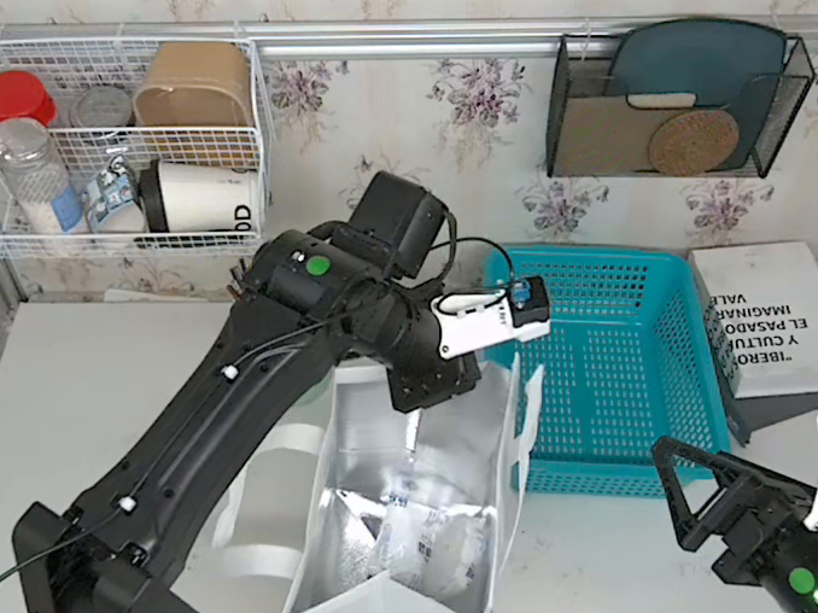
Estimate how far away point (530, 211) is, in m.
1.181
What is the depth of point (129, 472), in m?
0.512
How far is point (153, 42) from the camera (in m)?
0.943
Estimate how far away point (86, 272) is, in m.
1.240
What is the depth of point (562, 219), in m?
1.193
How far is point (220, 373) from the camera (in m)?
0.534
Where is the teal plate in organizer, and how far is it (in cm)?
(707, 65), 94.5 cm
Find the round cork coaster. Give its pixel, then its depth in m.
(682, 142), 0.993 m
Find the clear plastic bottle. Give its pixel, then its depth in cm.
(33, 180), 93.3 cm
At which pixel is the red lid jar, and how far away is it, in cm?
(9, 94), 94.0 cm
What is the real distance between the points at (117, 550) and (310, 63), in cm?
71.5
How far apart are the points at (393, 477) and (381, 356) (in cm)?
33.8
